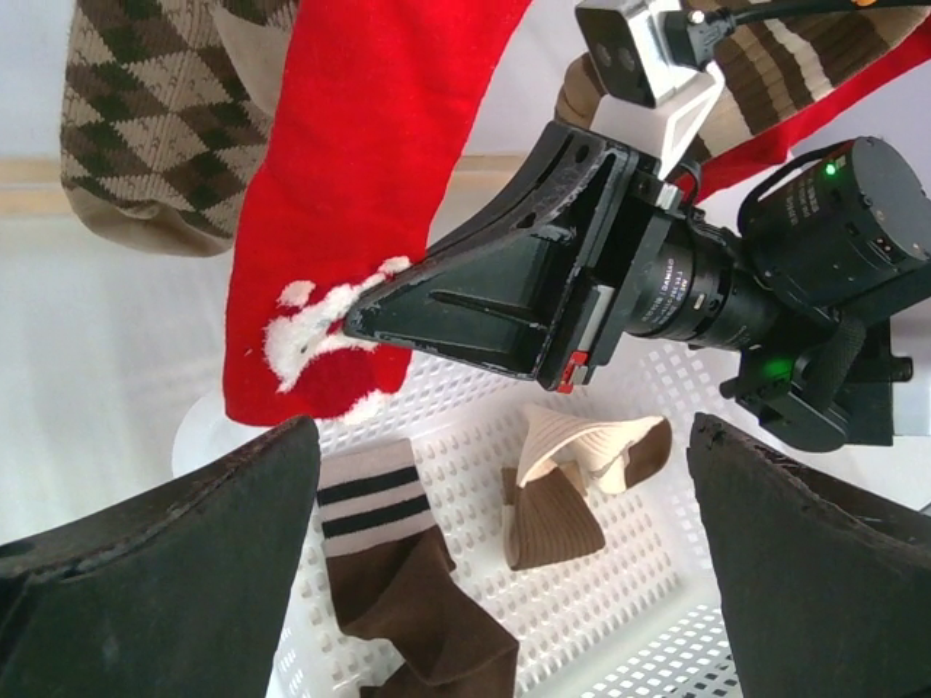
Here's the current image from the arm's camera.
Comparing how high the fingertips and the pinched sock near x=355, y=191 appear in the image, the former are lower.
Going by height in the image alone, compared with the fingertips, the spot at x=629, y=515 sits lower.
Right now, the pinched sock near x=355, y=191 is 10.3 cm from the gripper tips.
